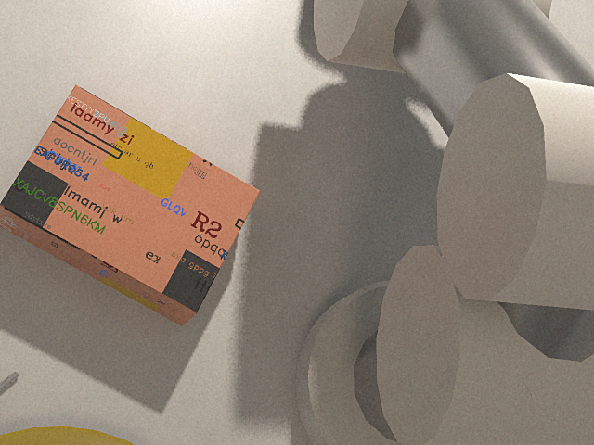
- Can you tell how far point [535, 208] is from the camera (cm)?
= 44.6
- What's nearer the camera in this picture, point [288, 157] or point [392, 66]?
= point [392, 66]
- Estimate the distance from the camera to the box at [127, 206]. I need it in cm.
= 65.5
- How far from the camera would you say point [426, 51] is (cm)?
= 58.0
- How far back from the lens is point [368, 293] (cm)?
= 70.4
